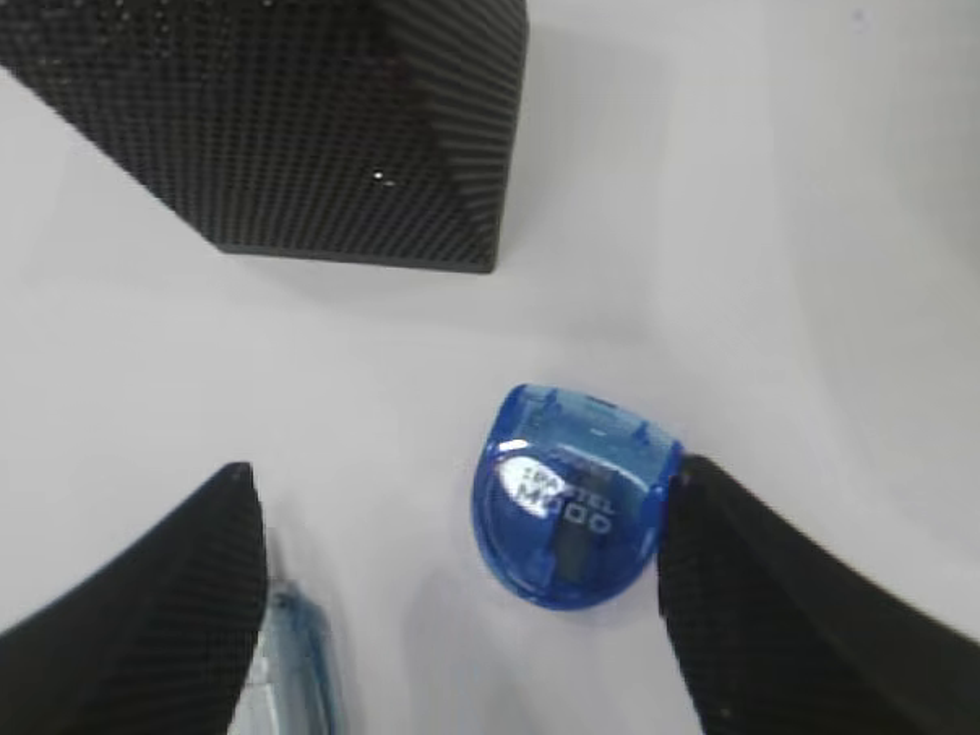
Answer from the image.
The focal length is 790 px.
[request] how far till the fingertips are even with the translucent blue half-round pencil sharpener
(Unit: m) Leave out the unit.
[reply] 0.022
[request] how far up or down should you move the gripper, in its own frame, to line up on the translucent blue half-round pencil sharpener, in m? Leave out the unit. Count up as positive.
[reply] -0.020
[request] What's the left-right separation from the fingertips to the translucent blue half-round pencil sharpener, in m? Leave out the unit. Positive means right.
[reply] 0.022
